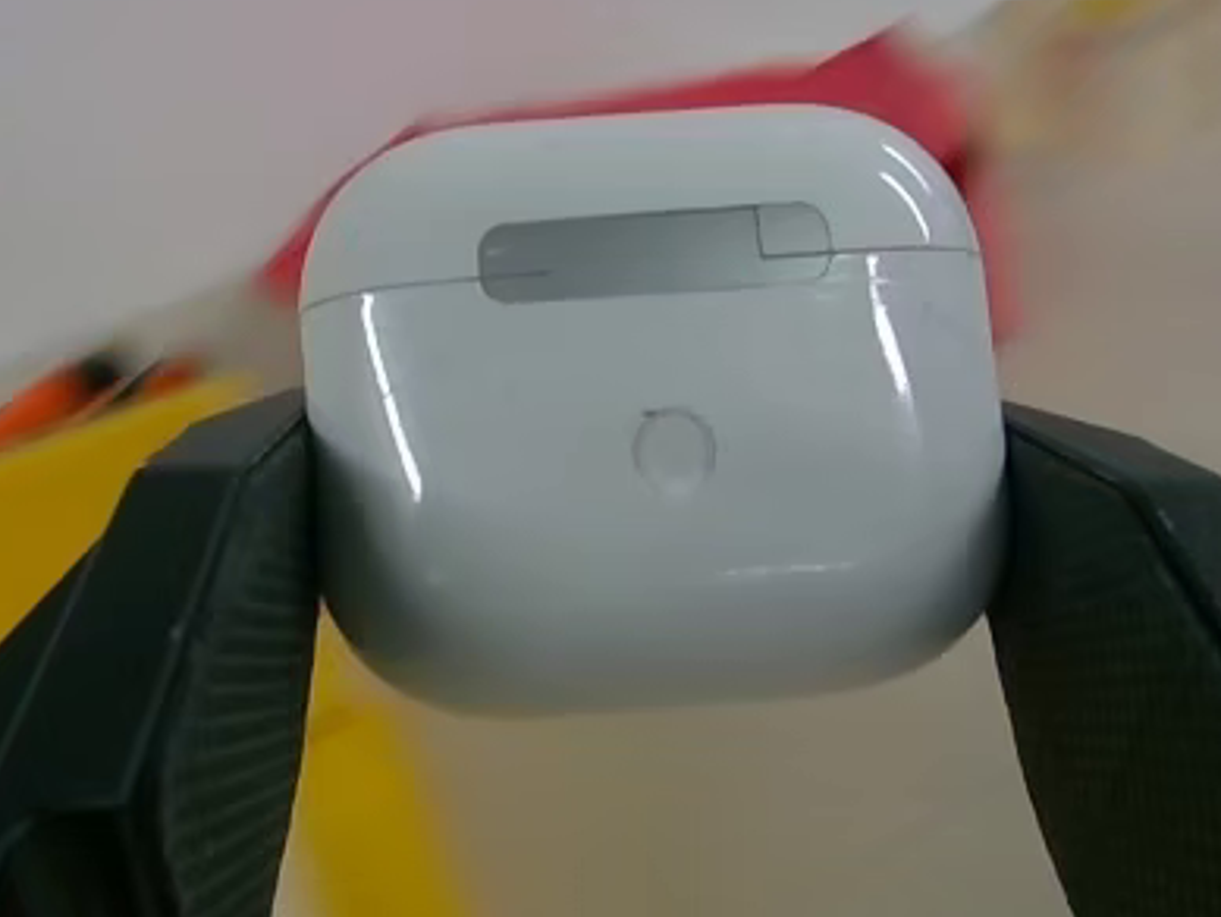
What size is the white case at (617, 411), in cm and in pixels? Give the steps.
Actual size: about 5.1 cm
Endpoints: (314, 430), (997, 388)
Size in pixels = sqrt((997 - 314)^2 + (430 - 388)^2) = 684 px
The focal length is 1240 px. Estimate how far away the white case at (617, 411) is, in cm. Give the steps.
Depth = focal length * actual size / size in pixels = 1240 * 5.1 / 684 = 9.2 cm
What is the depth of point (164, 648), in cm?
6.4
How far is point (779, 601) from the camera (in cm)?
8.7
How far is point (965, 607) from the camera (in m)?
0.090
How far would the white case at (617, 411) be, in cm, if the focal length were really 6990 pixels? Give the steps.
Depth = focal length * actual size / size in pixels = 6990 * 5.1 / 684 = 52.1 cm
